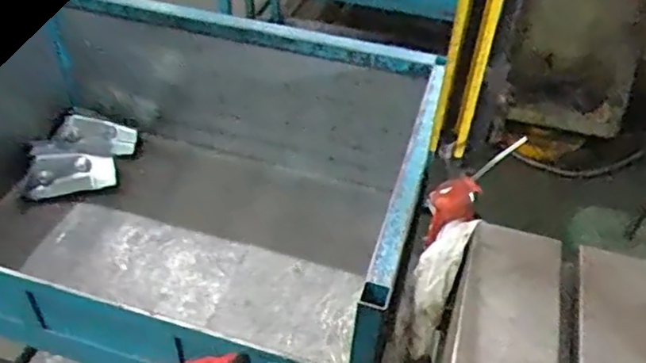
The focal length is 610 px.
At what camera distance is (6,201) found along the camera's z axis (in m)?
1.386

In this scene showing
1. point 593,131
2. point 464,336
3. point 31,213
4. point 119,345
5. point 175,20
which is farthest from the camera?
point 593,131

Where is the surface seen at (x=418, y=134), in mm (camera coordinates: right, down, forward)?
(162, -80, 1029)

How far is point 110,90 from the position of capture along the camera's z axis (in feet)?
4.771

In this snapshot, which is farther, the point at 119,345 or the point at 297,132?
the point at 297,132

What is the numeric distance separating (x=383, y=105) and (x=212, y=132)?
426 mm

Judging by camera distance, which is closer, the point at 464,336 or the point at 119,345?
the point at 464,336

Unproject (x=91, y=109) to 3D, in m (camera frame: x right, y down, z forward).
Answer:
(-0.582, -0.181, 1.528)

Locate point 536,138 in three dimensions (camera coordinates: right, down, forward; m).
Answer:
(0.896, -0.181, 2.544)

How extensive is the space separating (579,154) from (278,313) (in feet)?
6.050

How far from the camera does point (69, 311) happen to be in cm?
104.1

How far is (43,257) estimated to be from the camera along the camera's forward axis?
138.0 cm

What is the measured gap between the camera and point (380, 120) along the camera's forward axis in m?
1.345

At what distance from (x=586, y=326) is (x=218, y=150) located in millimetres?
1011

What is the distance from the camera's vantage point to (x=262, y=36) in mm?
1202

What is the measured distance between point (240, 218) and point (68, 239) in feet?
1.287

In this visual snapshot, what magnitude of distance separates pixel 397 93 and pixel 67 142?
800 mm

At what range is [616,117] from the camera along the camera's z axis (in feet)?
8.302

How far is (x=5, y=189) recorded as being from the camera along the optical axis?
54.25 inches

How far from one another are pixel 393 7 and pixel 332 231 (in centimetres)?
137.5

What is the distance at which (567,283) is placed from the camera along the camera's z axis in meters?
0.767

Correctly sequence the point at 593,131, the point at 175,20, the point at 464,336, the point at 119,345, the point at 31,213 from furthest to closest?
the point at 593,131
the point at 31,213
the point at 175,20
the point at 119,345
the point at 464,336

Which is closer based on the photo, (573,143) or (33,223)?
(33,223)
